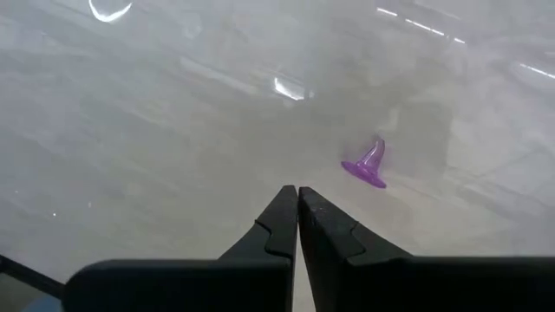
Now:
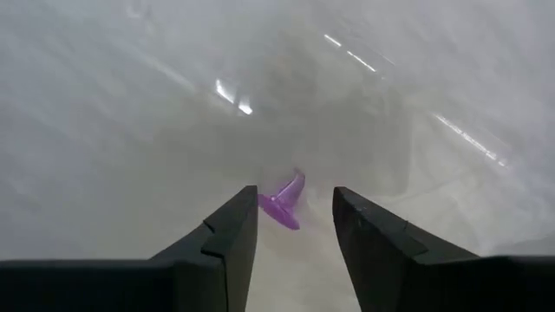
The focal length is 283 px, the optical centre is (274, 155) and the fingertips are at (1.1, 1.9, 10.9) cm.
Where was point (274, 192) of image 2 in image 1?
[359, 159]
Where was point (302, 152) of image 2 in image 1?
[377, 120]
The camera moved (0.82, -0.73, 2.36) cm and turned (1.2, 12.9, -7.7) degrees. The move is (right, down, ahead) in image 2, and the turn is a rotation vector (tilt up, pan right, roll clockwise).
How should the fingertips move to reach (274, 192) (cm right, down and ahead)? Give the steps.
In image 1: (359, 159)
Lens distortion: small
Without the rotation = (359, 159) rotated by (-1.2, -12.9, 7.7) degrees = (291, 171)
Disparity in y = 171 - 192 = -21 px
Pixels from centre = 171 - 155 = 16 px
Depth = (focal length * move down - pixels from centre * move ahead) / disparity = (283 * (-0.73) - 16 * 2.36) / (-21) = (-206.59 - 37.76) / (-21) = -244.35 / (-21) = 11.6 cm
Right of the camera = (x - centre x) * depth / focal length = (274 - 274) * 11.6 / 283 = 0.0 cm
Down from the camera = (y - centre y) * depth / focal length = (192 - 155) * 11.6 / 283 = 1.5 cm
Offset = (right, down, depth) - fingertips = (0.0, 1.5, 11.6) - (1.1, 1.9, 10.9) = (-1.1, -0.4, 0.7) cm
Between the fingers? maybe
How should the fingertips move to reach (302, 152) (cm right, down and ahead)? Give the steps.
In image 1: (377, 120)
Lens distortion: small
Without the rotation = (377, 120) rotated by (-1.2, -12.9, 7.7) degrees = (312, 137)
Disparity in y = 137 - 152 = -15 px
Pixels from centre = 137 - 155 = -18 px
Depth = (focal length * move down - pixels from centre * move ahead) / disparity = (283 * (-0.73) - (-18) * 2.36) / (-15) = (-206.59 - (-42.48)) / (-15) = -164.11 / (-15) = 10.9 cm
Right of the camera = (x - centre x) * depth / focal length = (302 - 274) * 10.9 / 283 = 1.1 cm
Down from the camera = (y - centre y) * depth / focal length = (152 - 155) * 10.9 / 283 = -0.1 cm
Offset = (right, down, depth) - fingertips = (1.1, -0.1, 10.9) - (1.1, 1.9, 10.9) = (0.0, -2.0, 0.0) cm
Between the fingers? no
